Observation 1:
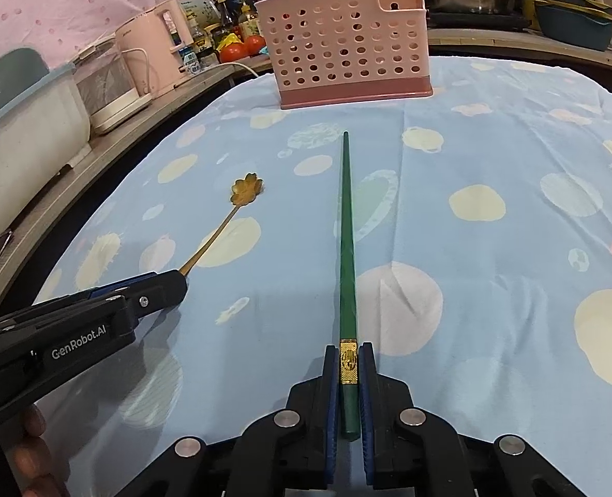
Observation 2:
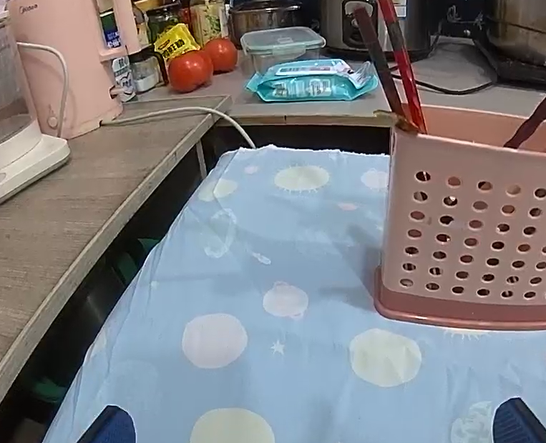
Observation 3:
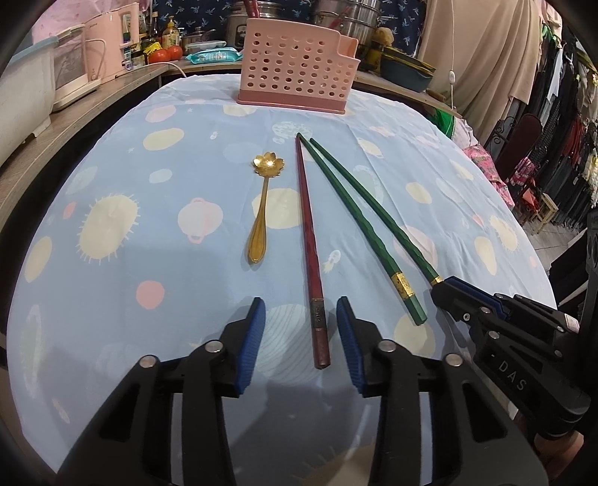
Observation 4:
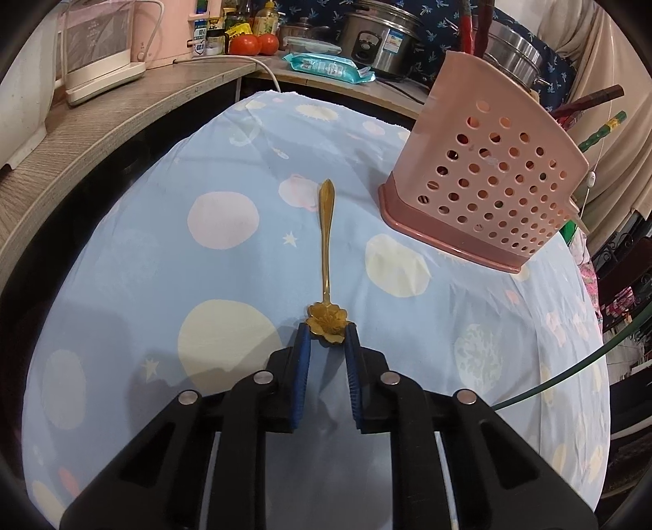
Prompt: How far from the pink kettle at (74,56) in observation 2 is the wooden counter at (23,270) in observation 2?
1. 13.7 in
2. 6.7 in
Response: 1.

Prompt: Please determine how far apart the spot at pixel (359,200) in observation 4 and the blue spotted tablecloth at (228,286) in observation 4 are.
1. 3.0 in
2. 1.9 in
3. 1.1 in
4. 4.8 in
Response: 4.

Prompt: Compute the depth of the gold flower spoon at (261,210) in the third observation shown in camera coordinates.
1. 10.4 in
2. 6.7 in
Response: 2.

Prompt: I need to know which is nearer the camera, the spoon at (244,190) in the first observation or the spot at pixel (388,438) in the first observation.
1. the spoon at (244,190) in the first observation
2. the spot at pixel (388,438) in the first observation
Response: 2.

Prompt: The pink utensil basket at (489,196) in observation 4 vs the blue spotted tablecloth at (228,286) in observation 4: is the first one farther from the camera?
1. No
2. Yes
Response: 2.

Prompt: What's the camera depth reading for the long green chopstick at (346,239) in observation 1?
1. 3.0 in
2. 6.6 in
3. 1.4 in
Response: 2.

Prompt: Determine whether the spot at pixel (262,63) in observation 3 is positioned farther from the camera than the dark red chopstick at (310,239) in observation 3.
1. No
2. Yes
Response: 2.

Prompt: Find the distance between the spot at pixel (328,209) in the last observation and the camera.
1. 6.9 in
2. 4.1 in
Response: 1.

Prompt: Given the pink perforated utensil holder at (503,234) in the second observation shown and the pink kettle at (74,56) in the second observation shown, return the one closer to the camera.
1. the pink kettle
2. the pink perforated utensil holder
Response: 2.

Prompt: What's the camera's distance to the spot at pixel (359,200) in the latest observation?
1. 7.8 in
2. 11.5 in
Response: 1.

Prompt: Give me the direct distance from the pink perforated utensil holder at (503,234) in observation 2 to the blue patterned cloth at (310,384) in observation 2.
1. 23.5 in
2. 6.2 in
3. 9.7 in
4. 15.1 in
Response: 2.

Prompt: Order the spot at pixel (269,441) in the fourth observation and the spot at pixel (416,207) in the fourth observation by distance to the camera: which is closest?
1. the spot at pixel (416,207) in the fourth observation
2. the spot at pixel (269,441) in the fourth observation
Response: 2.

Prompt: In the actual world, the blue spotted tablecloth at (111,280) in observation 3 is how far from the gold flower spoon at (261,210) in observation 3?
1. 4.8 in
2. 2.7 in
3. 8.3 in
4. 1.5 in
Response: 1.

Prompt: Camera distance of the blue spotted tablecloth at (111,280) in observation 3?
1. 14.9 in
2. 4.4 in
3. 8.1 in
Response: 2.

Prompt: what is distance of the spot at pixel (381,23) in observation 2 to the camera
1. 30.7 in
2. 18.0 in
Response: 1.

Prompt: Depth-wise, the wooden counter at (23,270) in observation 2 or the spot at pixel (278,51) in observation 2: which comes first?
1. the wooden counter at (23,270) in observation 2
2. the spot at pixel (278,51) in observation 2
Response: 1.

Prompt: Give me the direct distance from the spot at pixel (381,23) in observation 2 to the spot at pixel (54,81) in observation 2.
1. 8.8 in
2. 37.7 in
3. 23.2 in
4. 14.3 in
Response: 3.

